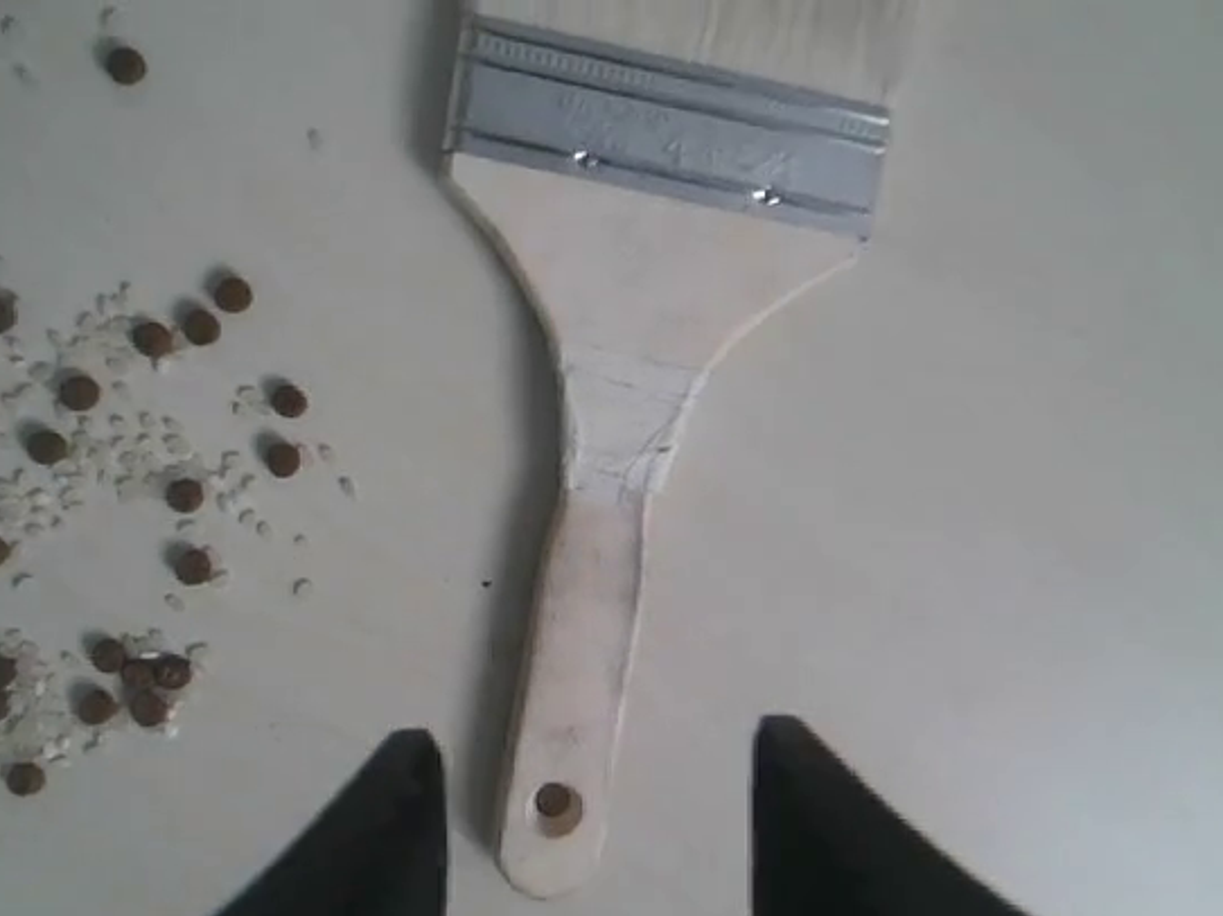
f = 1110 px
[INFO] required jaw opening for the handle @ (585, 621): 25 mm
[INFO] the handle @ (585, 621) max extent: 99 mm
